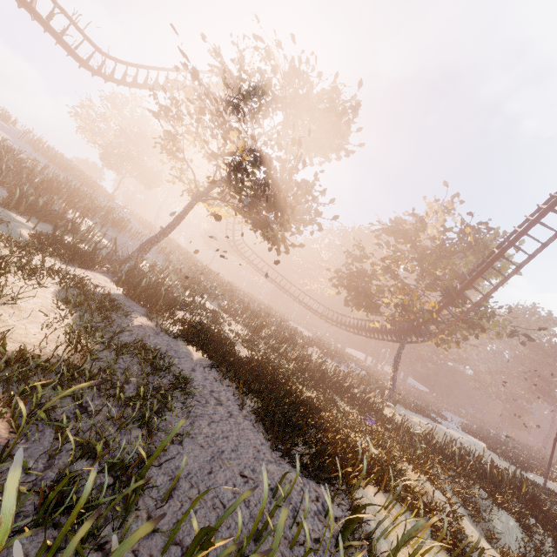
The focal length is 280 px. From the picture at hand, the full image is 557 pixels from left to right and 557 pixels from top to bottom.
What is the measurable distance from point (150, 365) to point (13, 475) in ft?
16.4

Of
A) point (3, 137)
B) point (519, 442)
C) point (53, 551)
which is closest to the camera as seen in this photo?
point (53, 551)

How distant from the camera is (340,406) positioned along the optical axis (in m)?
15.6

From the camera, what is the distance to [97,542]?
2.36 m

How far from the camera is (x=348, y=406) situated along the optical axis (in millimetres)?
17469

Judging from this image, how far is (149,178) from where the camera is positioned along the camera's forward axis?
4138 cm

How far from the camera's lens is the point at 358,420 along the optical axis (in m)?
15.9

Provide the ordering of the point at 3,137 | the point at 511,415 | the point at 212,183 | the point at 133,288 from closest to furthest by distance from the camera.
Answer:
the point at 133,288, the point at 212,183, the point at 3,137, the point at 511,415

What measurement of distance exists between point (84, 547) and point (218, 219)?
11.5 m

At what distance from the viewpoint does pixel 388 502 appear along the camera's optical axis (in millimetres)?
7195

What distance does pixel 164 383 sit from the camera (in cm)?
627

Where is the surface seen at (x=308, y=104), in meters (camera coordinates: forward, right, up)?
(15.41, 1.66, 9.60)

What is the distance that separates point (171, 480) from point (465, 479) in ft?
48.5

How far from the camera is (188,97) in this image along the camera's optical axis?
12.6 m

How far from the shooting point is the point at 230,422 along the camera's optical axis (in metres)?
6.29

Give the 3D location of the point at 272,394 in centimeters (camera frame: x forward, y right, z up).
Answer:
(878, -18, -366)

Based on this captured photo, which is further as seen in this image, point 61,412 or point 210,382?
point 210,382

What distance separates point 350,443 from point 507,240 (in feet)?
58.8

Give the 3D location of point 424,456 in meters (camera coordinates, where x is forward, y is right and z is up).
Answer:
(13.03, 6.82, -8.33)

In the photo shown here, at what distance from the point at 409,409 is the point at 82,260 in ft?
122

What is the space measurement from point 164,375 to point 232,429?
6.75 ft

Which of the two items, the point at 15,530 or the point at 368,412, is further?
the point at 368,412

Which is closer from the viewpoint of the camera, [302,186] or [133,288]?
[133,288]
